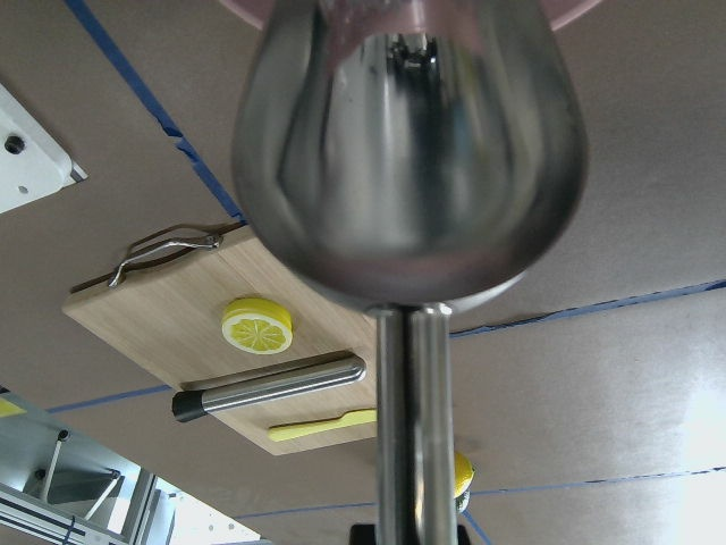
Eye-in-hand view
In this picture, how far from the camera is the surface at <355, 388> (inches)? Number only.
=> 21.2
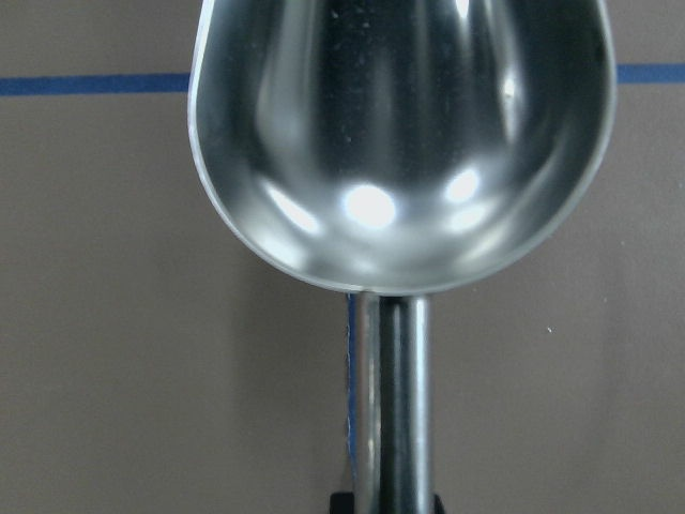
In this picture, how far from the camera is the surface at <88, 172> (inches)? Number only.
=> 10.3
